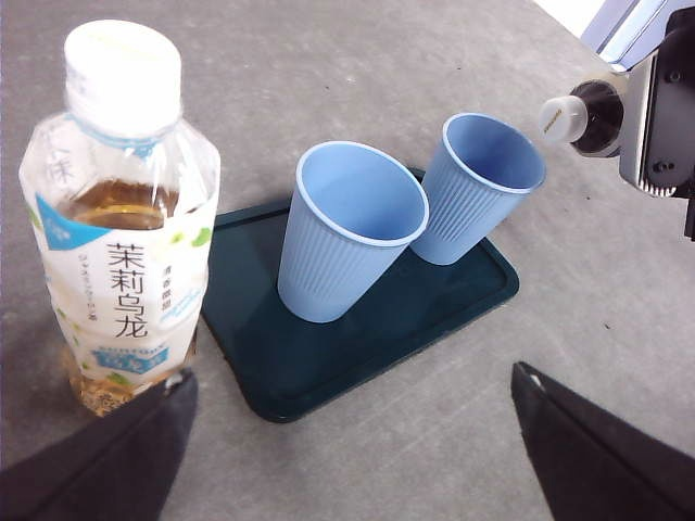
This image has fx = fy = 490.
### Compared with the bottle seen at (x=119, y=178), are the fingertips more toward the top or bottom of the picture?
Bottom.

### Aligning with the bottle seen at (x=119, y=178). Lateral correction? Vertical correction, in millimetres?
73 millimeters to the left, 42 millimeters up.

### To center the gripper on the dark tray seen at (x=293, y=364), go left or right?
Left.

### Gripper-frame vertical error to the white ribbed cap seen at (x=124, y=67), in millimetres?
73 millimeters up.

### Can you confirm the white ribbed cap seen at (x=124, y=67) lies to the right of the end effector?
No.

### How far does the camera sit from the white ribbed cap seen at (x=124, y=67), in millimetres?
Approx. 134 millimeters.

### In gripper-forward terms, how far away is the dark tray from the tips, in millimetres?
Approx. 178 millimeters.

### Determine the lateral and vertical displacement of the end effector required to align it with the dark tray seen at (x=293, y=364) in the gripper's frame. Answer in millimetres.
42 millimeters to the left, 108 millimeters down.

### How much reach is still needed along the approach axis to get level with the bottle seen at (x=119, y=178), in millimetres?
Approx. 45 millimeters.

